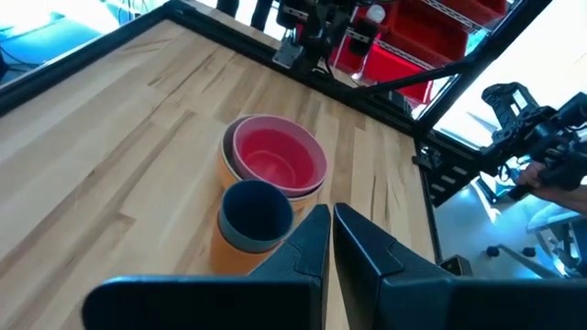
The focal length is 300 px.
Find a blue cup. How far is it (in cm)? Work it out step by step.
Pixel: (255, 219)
Edge pixels: (249, 252), (263, 181)
Size in pixels = sqrt((263 - 249)^2 + (252 - 181)^2) = 72 px
True size ≈ 8.1 cm
Distance from the camera = focal length * true size / size in pixels = 300 * 8.1 / 72 = 33.8 cm
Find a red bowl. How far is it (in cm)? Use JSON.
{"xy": [280, 157], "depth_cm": 52.1}
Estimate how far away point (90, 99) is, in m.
0.480
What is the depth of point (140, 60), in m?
0.591
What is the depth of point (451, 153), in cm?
90.6
